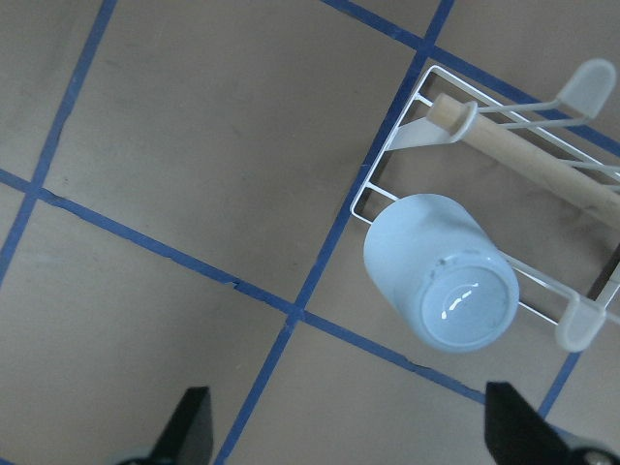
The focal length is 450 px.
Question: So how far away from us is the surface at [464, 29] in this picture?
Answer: 356mm

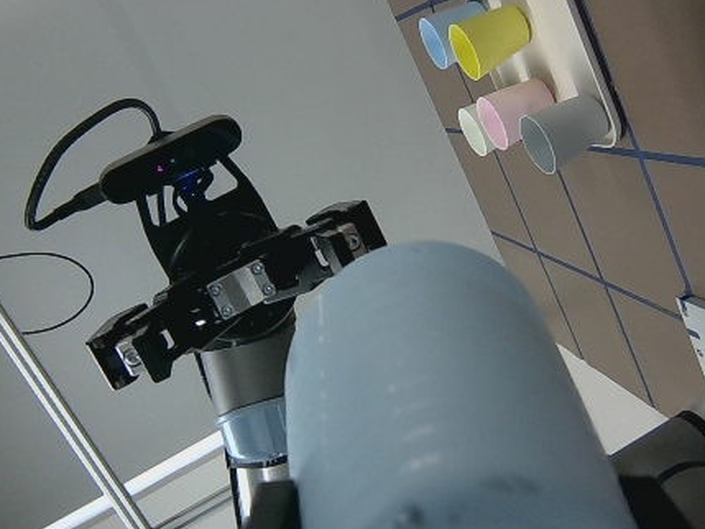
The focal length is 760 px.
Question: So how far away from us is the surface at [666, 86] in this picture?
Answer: 730mm

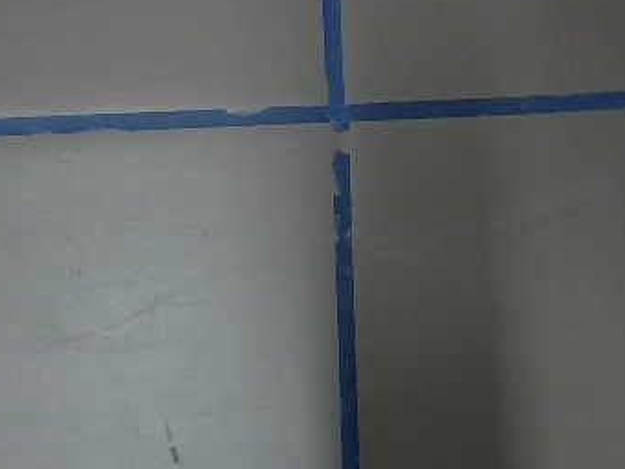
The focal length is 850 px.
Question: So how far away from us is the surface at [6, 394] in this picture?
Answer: 492mm

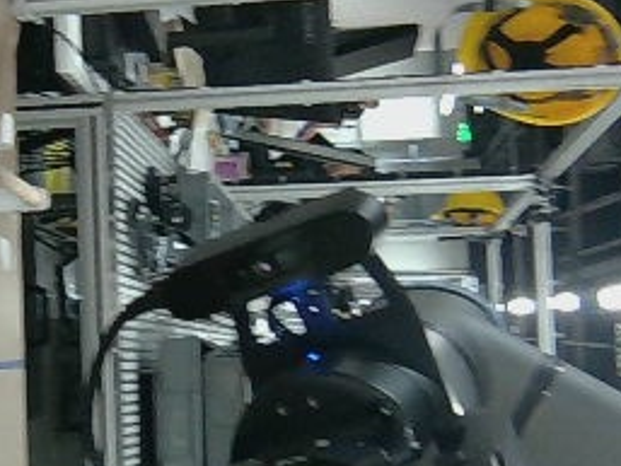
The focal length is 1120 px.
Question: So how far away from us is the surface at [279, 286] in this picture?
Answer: 430mm

